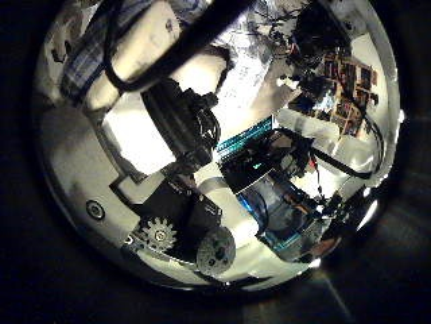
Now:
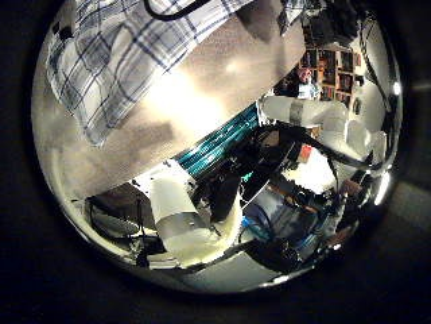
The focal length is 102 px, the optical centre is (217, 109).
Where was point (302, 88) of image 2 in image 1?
[319, 99]
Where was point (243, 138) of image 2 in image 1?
[258, 137]
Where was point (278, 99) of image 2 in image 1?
[288, 112]
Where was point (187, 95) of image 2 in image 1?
[237, 111]
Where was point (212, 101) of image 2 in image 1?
[247, 115]
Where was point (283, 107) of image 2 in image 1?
[291, 119]
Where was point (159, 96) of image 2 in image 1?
[224, 111]
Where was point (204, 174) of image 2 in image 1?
[227, 159]
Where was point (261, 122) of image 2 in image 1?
[274, 127]
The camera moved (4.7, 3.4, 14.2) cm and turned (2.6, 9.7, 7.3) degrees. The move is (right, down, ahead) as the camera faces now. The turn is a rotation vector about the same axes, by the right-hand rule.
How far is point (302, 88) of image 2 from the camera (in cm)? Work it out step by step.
Match in image 1: (319, 99)
Lens distortion: too large to triangulate
Depth by eye ≈ 113.3 cm
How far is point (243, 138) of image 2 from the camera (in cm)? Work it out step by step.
Match in image 1: (258, 137)
Lens distortion: small
Corrected for the turn = (258, 137) rotated by (-2.6, -9.7, -7.3) degrees = (243, 136)
Parallax in y = 136 - 138 = -2 px, too small to triangulate
Depth by eye ≈ 37.5 cm
